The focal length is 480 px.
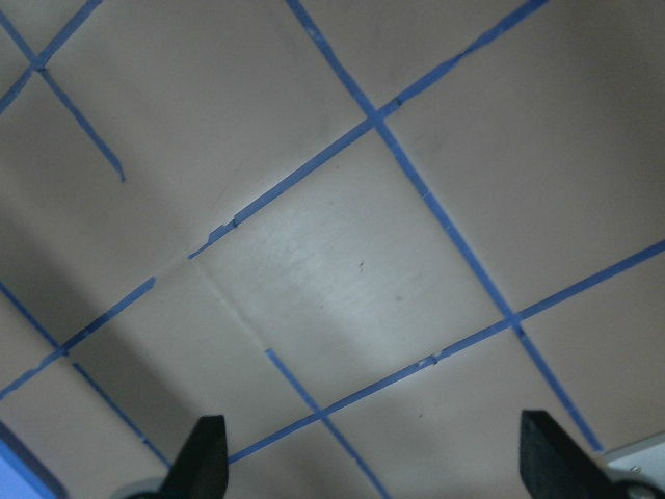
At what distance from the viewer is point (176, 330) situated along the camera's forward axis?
56.4 centimetres

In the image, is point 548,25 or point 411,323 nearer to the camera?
point 548,25

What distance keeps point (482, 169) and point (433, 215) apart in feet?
0.20

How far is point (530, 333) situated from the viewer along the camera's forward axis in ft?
1.59

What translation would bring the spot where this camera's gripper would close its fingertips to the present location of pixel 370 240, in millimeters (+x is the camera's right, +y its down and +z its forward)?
(24, -67, 321)

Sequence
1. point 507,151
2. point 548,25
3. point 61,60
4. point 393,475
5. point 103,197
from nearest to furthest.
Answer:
point 548,25 < point 507,151 < point 61,60 < point 103,197 < point 393,475

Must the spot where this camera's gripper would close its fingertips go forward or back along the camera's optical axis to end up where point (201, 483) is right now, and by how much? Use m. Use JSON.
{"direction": "back", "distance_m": 0.042}

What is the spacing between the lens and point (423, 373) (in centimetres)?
52.4

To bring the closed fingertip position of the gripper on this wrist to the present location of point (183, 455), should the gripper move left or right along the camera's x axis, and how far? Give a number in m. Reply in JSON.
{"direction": "left", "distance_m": 0.050}

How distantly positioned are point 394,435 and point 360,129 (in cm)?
34.9

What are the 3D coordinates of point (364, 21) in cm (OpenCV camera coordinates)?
(2.5, -19.4, 41.1)

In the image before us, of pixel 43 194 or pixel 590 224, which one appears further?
pixel 43 194

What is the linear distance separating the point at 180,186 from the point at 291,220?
0.396ft

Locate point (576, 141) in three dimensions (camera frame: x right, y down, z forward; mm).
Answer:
(207, -92, 414)

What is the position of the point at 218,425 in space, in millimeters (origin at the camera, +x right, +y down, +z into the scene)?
(-33, 51, 139)

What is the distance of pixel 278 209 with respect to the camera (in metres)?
0.49

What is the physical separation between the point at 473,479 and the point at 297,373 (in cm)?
24.1

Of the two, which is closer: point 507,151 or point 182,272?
point 507,151

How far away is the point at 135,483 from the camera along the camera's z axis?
674 mm

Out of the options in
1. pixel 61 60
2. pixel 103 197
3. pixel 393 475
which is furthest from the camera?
pixel 393 475

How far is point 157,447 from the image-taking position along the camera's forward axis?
639 mm

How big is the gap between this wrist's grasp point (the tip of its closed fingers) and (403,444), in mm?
443

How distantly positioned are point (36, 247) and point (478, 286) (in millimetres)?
495

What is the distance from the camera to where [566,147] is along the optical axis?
0.42 m

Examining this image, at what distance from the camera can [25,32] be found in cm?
46.8

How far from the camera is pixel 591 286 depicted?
17.96 inches

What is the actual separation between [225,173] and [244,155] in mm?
28
